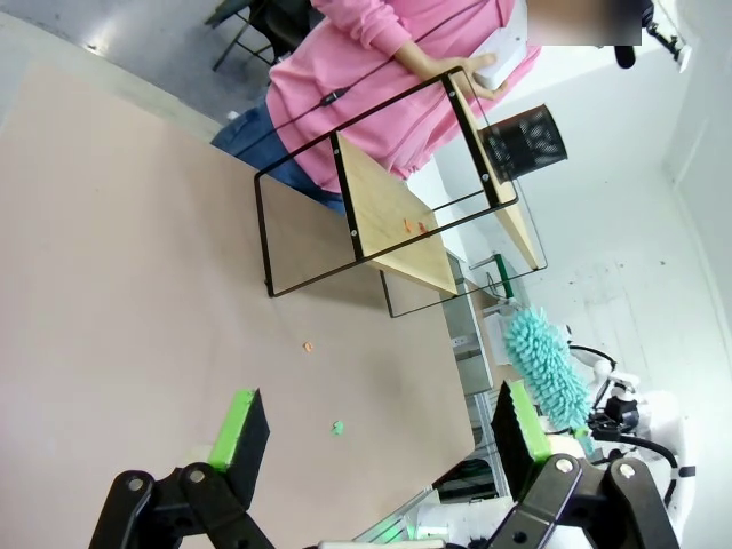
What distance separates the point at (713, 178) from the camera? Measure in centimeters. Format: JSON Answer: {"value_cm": 241.0}
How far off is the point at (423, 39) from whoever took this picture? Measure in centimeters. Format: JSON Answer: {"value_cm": 61.7}
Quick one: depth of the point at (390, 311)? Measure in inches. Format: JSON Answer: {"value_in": 36.7}
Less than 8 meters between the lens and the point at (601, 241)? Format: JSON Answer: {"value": true}
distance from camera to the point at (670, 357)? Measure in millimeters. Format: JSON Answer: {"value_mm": 2740}
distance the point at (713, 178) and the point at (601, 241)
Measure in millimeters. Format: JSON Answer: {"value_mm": 1207}
